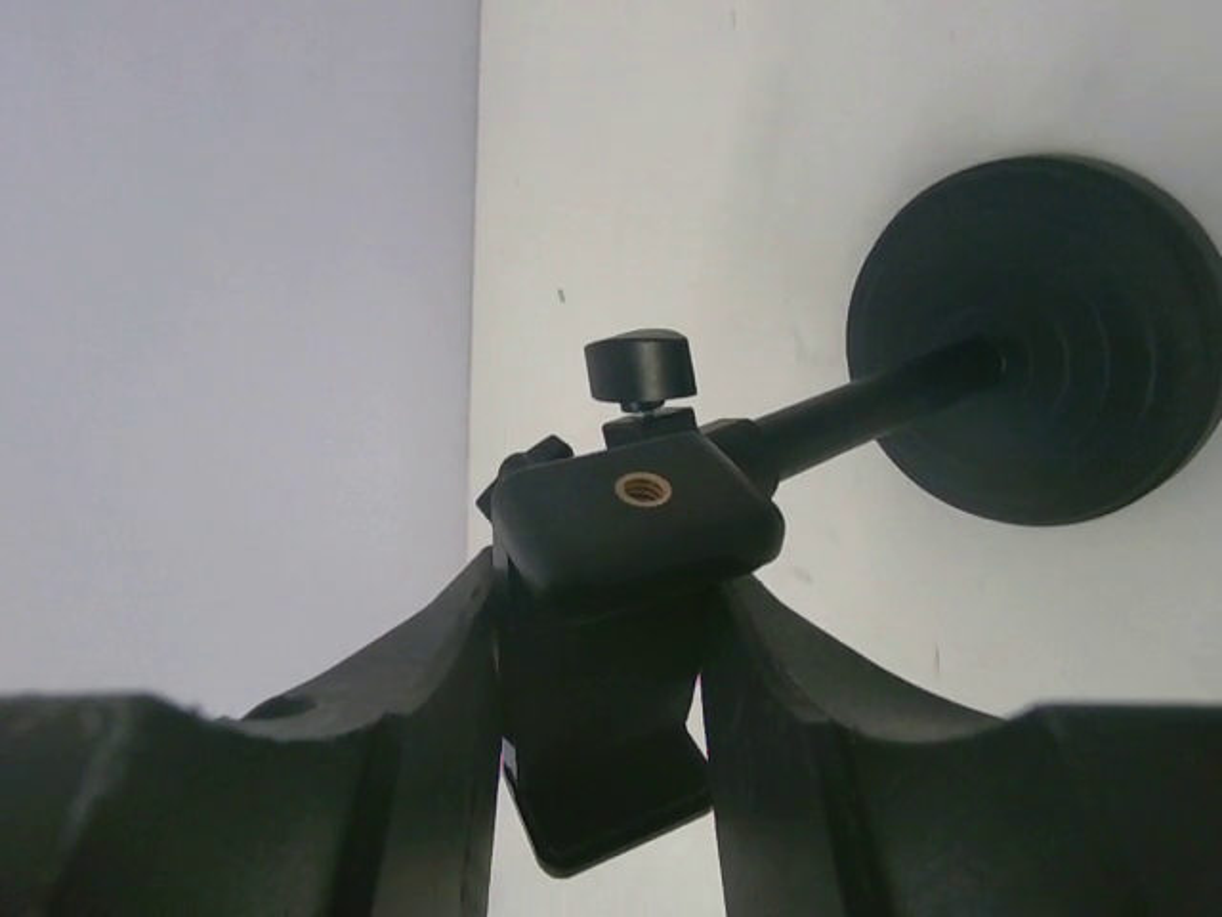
Input: How far does the smooth white table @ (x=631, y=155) lie from the point of view of this shot?
Output: I'd estimate 34.9 cm.
Input: How far does the phone stand lie from the point of view of this shot?
Output: I'd estimate 18.0 cm.
Input: How far does the small round knob lie from the point of view of this shot?
Output: I'd estimate 14.8 cm.
Input: How far does the thin round stem lie from the point of view of this shot?
Output: I'd estimate 19.9 cm.
Input: From the phone stand @ (x=841, y=413), how far is the thin round stem @ (x=917, y=383)?
Output: 3.4 cm or so.
Input: Looking at the picture, what's the actual width of the small round knob?
Output: About 2.2 cm across.
